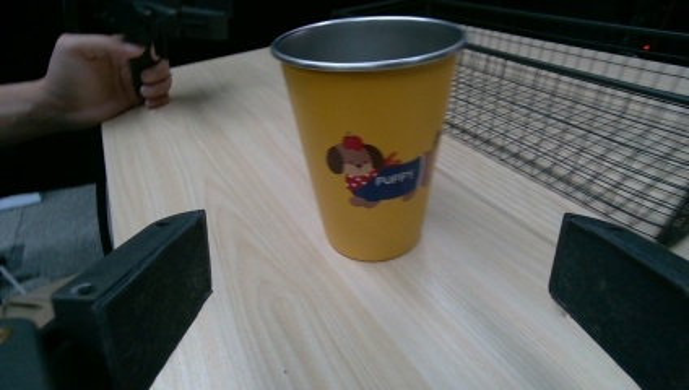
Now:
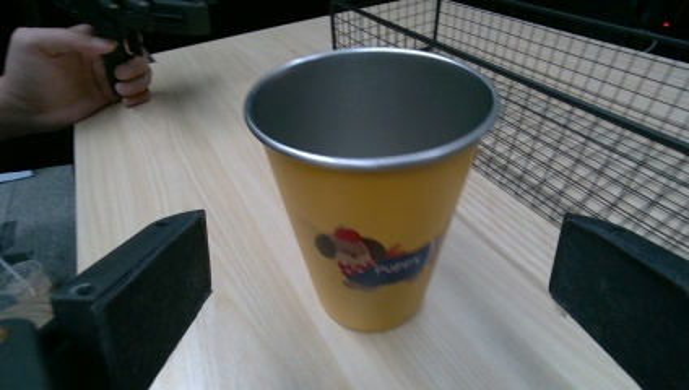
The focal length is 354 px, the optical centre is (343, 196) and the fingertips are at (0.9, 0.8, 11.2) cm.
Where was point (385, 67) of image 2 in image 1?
[380, 32]
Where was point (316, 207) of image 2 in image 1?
[327, 120]
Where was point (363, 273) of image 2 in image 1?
[366, 185]
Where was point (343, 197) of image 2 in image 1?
[349, 104]
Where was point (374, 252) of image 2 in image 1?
[375, 160]
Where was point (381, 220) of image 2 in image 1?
[379, 124]
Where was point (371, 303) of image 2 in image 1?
[373, 222]
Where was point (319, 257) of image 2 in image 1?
[329, 175]
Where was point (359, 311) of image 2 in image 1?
[364, 235]
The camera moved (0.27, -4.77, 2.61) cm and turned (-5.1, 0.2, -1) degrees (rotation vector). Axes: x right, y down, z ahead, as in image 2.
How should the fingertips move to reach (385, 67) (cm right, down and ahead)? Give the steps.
Same point in image 1: (380, 32)
Lens distortion: small
Without the rotation = (380, 32) rotated by (5.1, -0.2, 1) degrees = (384, -7)
Parallax in y = -7 - 67 = -74 px
Pixels from centre = -7 - 196 = -203 px
Depth = (focal length * move down - pixels from centre * move ahead) / parallax = (354 * (-4.77) - (-203) * 2.61) / (-74) = (-1688.58 - (-529.83)) / (-74) = -1158.75 / (-74) = 15.7 cm
Right of the camera = (x - centre x) * depth / focal length = (385 - 343) * 15.7 / 354 = 1.9 cm
Down from the camera = (y - centre y) * depth / focal length = (67 - 196) * 15.7 / 354 = -5.7 cm
From the fingertips = (right, down, depth) - fingertips = (1.9, -5.7, 15.7) - (0.9, 0.8, 11.2) = (1.0, -6.5, 4.5) cm
Is that point where the fingertips would close? no
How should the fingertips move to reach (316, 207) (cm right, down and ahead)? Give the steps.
Same point in image 1: (327, 120)
Lens distortion: small
Without the rotation = (327, 120) rotated by (5.1, -0.2, 1) degrees = (327, 86)
Parallax in y = 86 - 207 = -121 px
Pixels from centre = 86 - 196 = -110 px
Depth = (focal length * move down - pixels from centre * move ahead) / parallax = (354 * (-4.77) - (-110) * 2.61) / (-121) = (-1688.58 - (-287.1)) / (-121) = -1401.48 / (-121) = 11.6 cm
Right of the camera = (x - centre x) * depth / focal length = (316 - 343) * 11.6 / 354 = -0.9 cm
Down from the camera = (y - centre y) * depth / focal length = (207 - 196) * 11.6 / 354 = 0.4 cm
From the fingertips = (right, down, depth) - fingertips = (-0.9, 0.4, 11.6) - (0.9, 0.8, 11.2) = (-1.8, -0.4, 0.4) cm
Is that point where the fingertips would close? yes
